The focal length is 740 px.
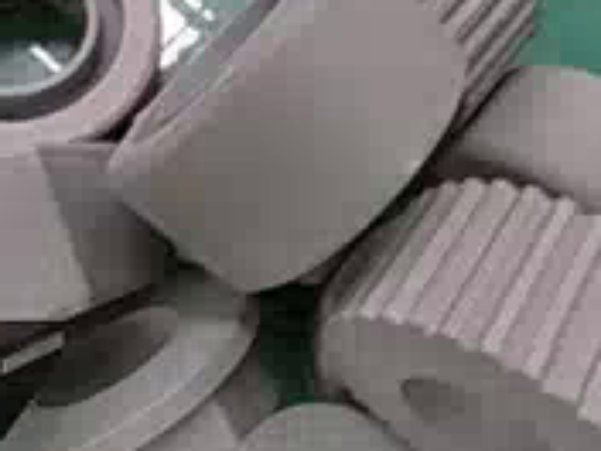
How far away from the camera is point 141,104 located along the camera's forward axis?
0.267 m

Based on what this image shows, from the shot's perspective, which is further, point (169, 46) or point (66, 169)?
point (169, 46)

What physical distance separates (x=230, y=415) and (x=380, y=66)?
116 mm

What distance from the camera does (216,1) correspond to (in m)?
0.316

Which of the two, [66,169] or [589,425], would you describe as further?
[66,169]

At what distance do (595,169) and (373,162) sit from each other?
10.0cm

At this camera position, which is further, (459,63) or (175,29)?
(175,29)

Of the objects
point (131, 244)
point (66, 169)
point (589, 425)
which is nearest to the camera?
point (589, 425)

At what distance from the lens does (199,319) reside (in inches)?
9.37

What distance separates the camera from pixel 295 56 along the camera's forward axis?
0.568 feet

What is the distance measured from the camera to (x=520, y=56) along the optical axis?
0.933 feet

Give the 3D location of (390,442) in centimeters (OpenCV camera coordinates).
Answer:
(3.1, 7.2, 25.1)

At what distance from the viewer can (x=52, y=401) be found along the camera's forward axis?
0.783 feet

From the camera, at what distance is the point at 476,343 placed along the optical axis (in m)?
0.174

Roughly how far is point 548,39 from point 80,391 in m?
0.203

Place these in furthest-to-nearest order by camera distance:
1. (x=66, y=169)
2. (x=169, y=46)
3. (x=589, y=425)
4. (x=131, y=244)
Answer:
1. (x=169, y=46)
2. (x=131, y=244)
3. (x=66, y=169)
4. (x=589, y=425)

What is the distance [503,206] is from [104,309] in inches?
5.56

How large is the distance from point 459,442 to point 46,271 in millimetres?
134

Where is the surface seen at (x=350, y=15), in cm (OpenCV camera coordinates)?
(1.2, -5.0, 17.3)

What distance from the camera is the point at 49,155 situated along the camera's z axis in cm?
21.6

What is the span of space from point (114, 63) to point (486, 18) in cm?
12.9

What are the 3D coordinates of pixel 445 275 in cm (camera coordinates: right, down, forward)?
(3.7, 1.2, 18.7)

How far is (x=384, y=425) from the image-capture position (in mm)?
254
